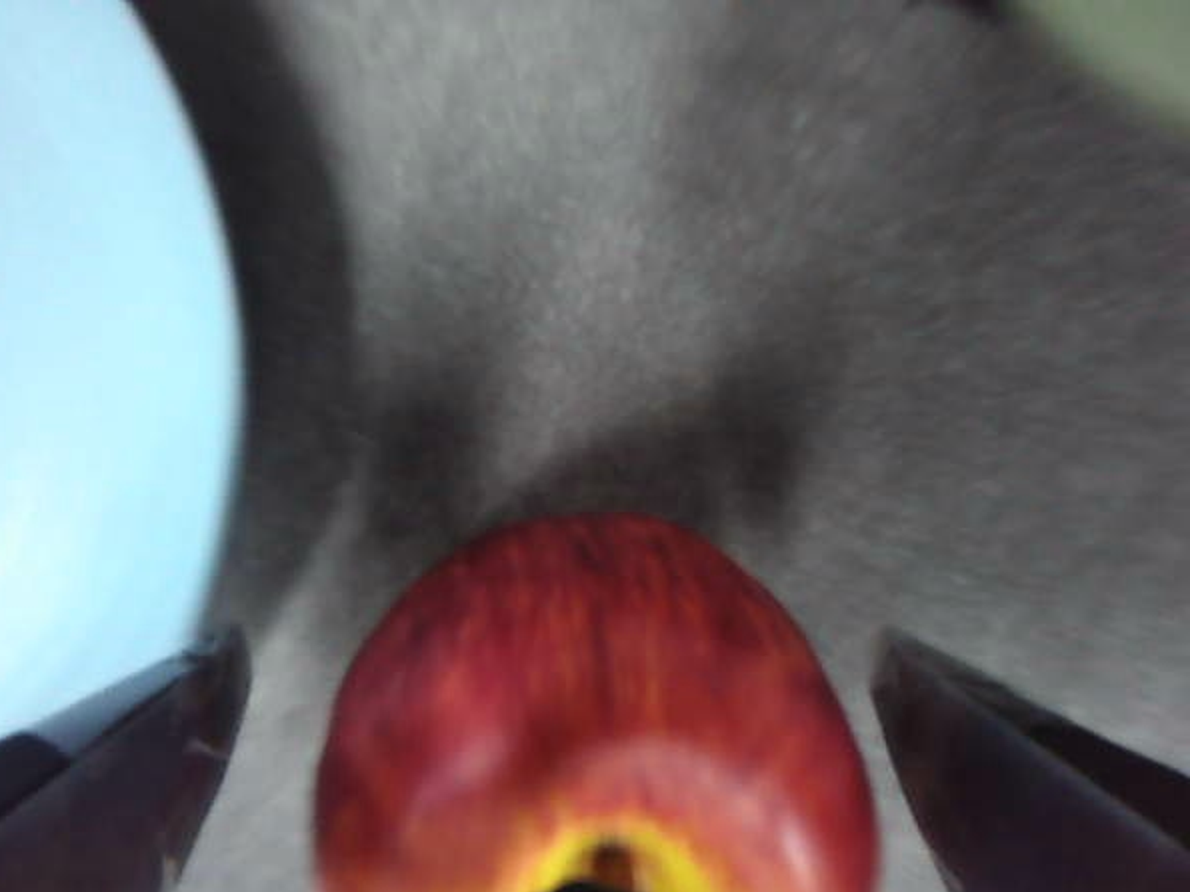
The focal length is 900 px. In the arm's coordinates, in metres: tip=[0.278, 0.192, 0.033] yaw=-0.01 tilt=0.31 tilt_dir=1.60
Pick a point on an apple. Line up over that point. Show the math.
Apple: at (601, 741)
Spot straight below the gripper: (565, 651)
Offset right in the picture ≈ 0.004 m
Offset up in the picture ≈ 0.002 m
Picture right, in the arm's axes = (cos(yaw), sin(yaw)) = (cos(-0.01), sin(-0.01)) = (1.000, -0.010)
Picture up, in the arm's axes = (-sin(yaw), cos(yaw)) = (0.010, 1.000)
Move = offset right × picture right + offset up × picture up = 0.004 × (1.000, -0.010) + 0.002 × (0.010, 1.000) = (0.004, 0.002) m
Goal = tip + move = (0.278, 0.192) + (0.004, 0.002) = (0.282, 0.194) m
Length of the move = √(0.004² + 0.002²) = 0.004 m
Already lined up (within 0.02 m)? 0.004 < 0.02, so yes
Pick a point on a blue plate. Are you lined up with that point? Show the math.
Blue plate: at (53, 359)
Spot straight below the gripper: (565, 651)
Offset right in the picture ≈ -0.083 m
Offset up in the picture ≈ 0.043 m
Picture right, in the arm's axes = (cos(yaw), sin(yaw)) = (cos(-0.01), sin(-0.01)) = (1.000, -0.010)
Picture up, in the arm's axes = (-sin(yaw), cos(yaw)) = (0.010, 1.000)
Move = offset right × picture right + offset up × picture up = -0.083 × (1.000, -0.010) + 0.043 × (0.010, 1.000) = (-0.083, 0.044) m
Goal = tip + move = (0.278, 0.192) + (-0.083, 0.044) = (0.195, 0.236) m
Length of the move = √((-0.083)² + 0.044²) = 0.094 m
Lined up (within 0.02 m)? 0.094 ≥ 0.02, so no
